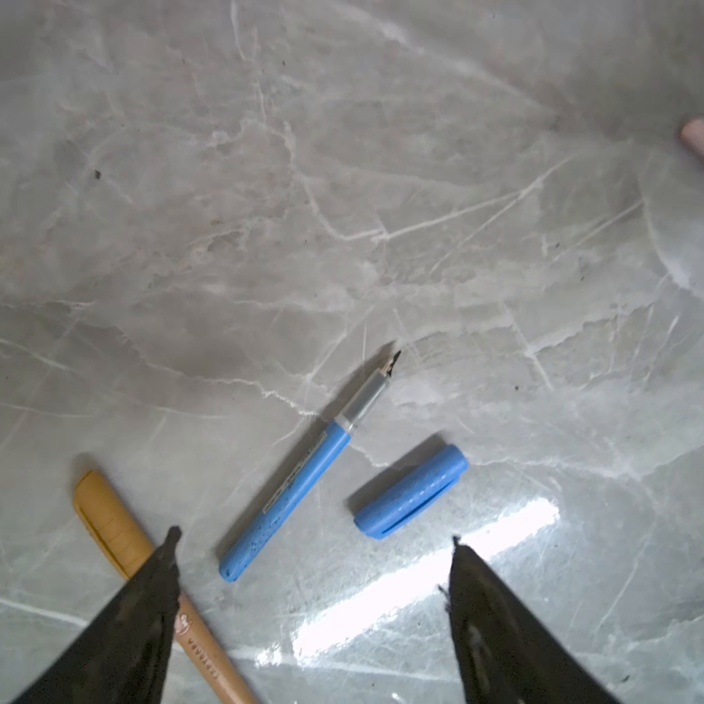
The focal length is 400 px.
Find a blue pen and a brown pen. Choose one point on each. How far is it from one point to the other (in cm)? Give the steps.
Blue pen: at (333, 441), depth: about 18.0 cm
Brown pen: at (114, 529), depth: about 16.6 cm
Difference across the image: about 9.8 cm
Depth difference = 18.0 - 16.6 = 1.4 cm
Straight-line distance = sqrt(difference across the image^2 + depth difference^2) = sqrt(9.8^2 + 1.4^2) = 9.9 cm
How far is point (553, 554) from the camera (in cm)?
20.1
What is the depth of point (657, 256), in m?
0.22
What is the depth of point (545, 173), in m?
0.21
